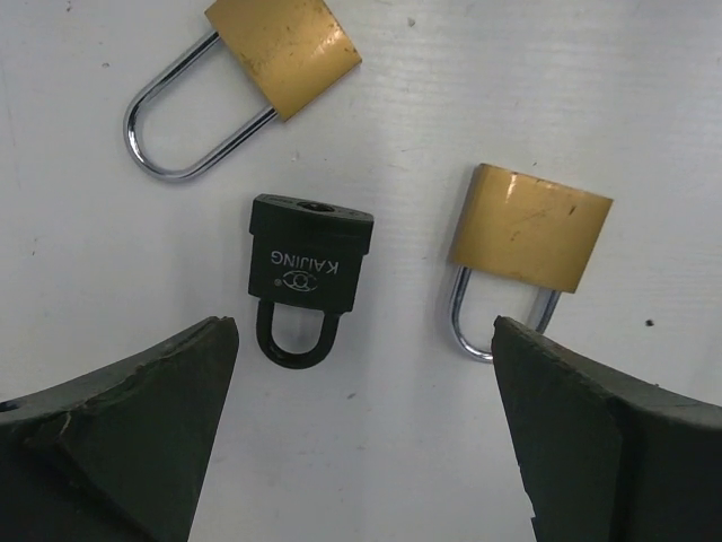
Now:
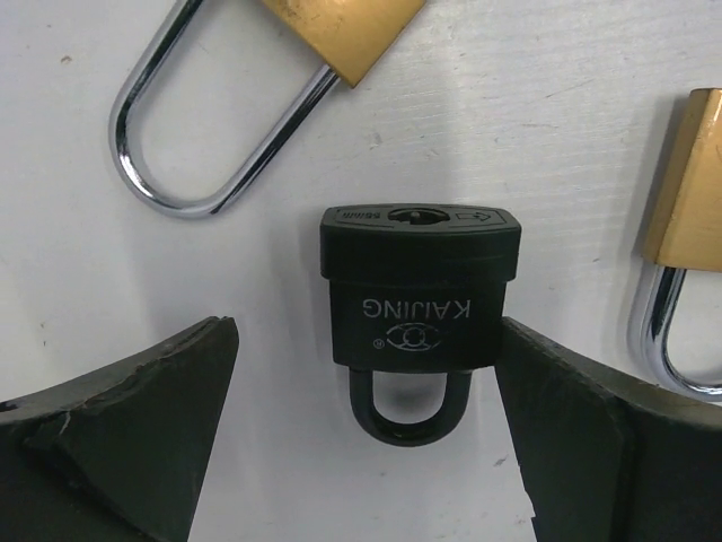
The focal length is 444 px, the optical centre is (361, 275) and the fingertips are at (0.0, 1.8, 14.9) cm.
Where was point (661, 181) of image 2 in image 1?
[466, 214]
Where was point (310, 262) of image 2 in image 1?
[244, 225]
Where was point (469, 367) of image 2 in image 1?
[337, 312]
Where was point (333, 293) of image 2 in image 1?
[254, 244]
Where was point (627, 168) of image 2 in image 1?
[446, 203]
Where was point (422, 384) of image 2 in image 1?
[307, 326]
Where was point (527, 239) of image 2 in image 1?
[382, 236]
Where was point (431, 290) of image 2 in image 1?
[315, 251]
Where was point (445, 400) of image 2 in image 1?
[320, 337]
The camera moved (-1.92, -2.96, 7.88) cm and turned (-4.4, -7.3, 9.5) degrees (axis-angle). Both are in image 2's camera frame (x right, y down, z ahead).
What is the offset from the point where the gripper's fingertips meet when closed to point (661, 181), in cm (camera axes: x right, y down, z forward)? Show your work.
Same point in image 1: (466, 214)
Lens distortion: small
Without the rotation = (466, 214) rotated by (4.4, 7.3, -9.5) degrees = (515, 154)
Disparity in x = 515 - 661 = -146 px
Pixels from centre = 515 - 361 = 154 px
Depth = (focal length · move right - pixels from centre · move ahead) / disparity = (444 · (-1.92) - 154 · 7.88) / (-146) = (-852.48 - 1213.52) / (-146) = -2066 / (-146) = 14.2 cm
Right of the camera ≈ 9.8 cm
Down from the camera ≈ -3.0 cm
From the fingertips = (right, down, depth) - fingertips = (9.8, -3.0, 14.2) - (0.0, 1.8, 14.9) = (9.8, -4.8, -0.7) cm
Is that point where the fingertips would close? no
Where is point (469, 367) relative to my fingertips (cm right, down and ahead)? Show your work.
Same point in image 1: (337, 312)
Lens distortion: small
Without the rotation = (337, 312) rotated by (4.4, 7.3, -9.5) degrees = (397, 277)
Disparity in y = 277 - 367 = -90 px
Pixels from centre = 277 - 275 = 2 px
Depth = (focal length · move down - pixels from centre · move ahead) / disparity = (444 · (-2.96) - 2 · 7.88) / (-90) = (-1314.24 - 15.76) / (-90) = -1330 / (-90) = 14.8 cm
Right of the camera = (x - centre x) · depth / focal length = (469 - 361) · 14.8 / 444 = 3.6 cm
Down from the camera = (y - centre y) · depth / focal length = (367 - 275) · 14.8 / 444 = 3.1 cm
From the fingertips = (right, down, depth) - fingertips = (3.6, 3.1, 14.8) - (0.0, 1.8, 14.9) = (3.6, 1.3, -0.1) cm
Is that point where the fingertips would close? maybe
